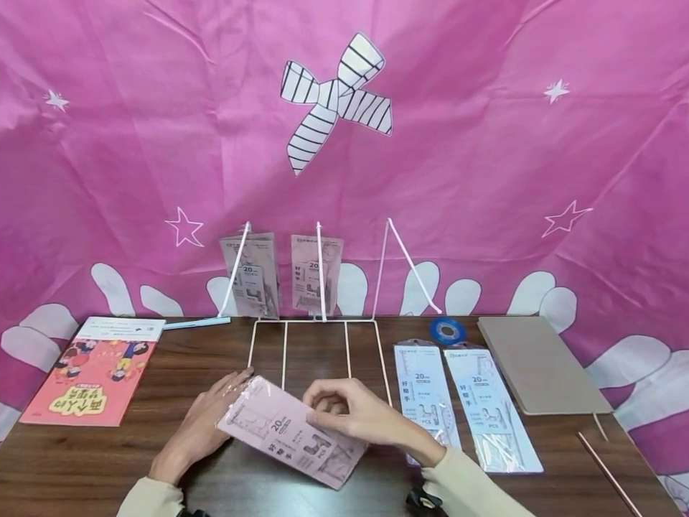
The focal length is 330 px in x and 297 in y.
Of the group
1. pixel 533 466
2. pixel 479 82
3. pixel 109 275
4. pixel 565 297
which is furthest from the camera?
pixel 565 297

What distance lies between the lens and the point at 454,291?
2.286 ft

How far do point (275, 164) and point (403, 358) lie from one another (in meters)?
0.46

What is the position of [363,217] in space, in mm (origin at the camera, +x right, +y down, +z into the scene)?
(31, -76, 563)

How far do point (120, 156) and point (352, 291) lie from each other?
1.549 ft

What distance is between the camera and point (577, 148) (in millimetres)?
490

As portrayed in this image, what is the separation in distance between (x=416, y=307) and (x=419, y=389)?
194 mm

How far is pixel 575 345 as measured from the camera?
2.312ft

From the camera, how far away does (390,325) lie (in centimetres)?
71.1

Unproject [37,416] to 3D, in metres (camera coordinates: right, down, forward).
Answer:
(-0.498, 0.287, 0.482)

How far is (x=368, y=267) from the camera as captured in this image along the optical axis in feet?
2.08

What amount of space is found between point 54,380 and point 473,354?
2.524 feet

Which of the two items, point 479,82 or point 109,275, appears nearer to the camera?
point 479,82

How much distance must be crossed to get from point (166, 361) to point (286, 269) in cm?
30.1

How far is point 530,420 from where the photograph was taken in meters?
0.58

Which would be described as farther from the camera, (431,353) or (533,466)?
(431,353)

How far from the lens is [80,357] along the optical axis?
571mm

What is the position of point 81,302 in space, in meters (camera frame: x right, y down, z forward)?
(-0.516, 0.097, 0.594)

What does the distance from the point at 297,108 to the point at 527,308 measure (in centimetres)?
64.3

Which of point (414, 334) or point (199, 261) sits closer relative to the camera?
point (199, 261)

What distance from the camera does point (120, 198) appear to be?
464 mm

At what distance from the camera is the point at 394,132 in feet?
1.44

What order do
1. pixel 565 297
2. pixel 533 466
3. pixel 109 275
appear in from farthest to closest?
pixel 565 297 > pixel 109 275 > pixel 533 466
